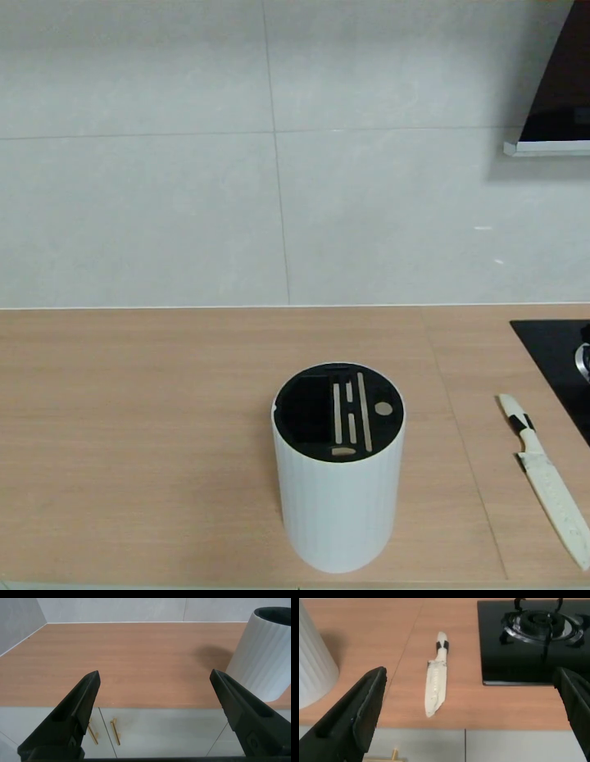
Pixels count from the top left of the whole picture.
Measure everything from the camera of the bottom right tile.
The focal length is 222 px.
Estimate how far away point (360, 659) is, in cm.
52.8
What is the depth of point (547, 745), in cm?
39.4
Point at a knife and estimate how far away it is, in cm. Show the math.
Position in the image: (436, 674)
Endpoints: (426, 673), (446, 674)
Size in pixels = √((446 - 426)² + (674 - 673)²) = 20 px
True size ≈ 4.3 cm
Distance = focal length × true size / size in pixels = 222 × 4.3 / 20 = 47.7 cm
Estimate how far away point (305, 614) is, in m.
0.40
